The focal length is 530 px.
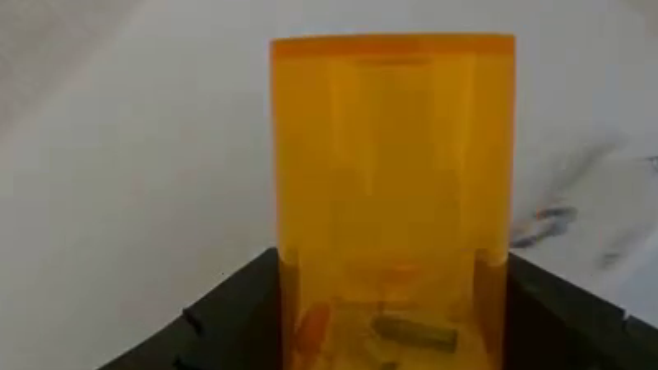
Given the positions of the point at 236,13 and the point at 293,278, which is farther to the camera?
the point at 236,13

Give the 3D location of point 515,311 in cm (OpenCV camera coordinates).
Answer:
(3.0, 2.0, 8.6)

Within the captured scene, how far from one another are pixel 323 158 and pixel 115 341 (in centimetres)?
12.2

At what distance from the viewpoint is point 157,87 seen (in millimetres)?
176

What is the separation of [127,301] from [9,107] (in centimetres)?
7.4

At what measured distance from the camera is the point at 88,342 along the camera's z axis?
6.51 inches

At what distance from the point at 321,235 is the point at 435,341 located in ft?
0.08

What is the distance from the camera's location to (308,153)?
0.260 feet

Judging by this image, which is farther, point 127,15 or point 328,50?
point 127,15

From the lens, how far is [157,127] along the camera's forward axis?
0.18 metres

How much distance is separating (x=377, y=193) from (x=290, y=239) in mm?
17

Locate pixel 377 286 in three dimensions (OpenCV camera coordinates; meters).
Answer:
(0.007, 0.015, 0.080)

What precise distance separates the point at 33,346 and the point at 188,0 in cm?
12.2

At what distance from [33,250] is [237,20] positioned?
10.0 centimetres

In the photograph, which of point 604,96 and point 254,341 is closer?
point 254,341

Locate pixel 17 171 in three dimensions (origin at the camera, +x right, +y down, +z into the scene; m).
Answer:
(-0.100, -0.004, 0.170)

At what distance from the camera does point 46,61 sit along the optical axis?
0.17 meters

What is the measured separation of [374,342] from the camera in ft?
0.26

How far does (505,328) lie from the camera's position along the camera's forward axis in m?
0.09

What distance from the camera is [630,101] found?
7.79 inches

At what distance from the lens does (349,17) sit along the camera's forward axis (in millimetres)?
187
